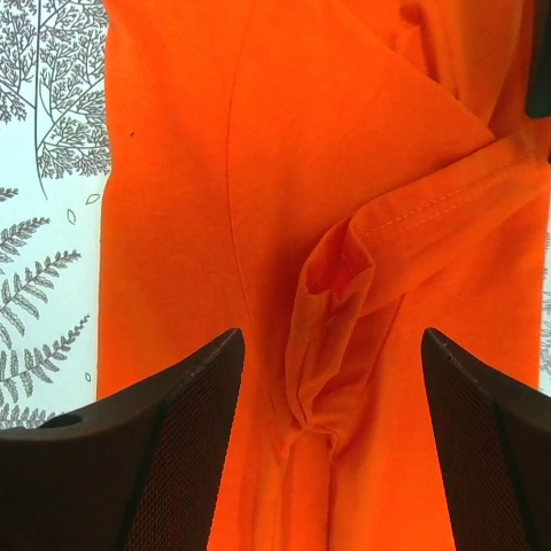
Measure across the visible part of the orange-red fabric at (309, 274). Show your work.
True size ≈ 21.1 cm
Endpoints: (101, 272), (542, 277)
Apparent size = √((542 - 101)² + (277 - 272)²) = 441 px
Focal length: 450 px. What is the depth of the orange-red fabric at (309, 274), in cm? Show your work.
Depth = focal length × true size / apparent size = 450 × 21.1 / 441 = 21.5 cm
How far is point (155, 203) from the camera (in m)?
0.19
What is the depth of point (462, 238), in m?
0.21
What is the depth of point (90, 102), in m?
0.20
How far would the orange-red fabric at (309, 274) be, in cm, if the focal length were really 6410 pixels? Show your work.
Depth = focal length × true size / apparent size = 6410 × 21.1 / 441 = 306.7 cm
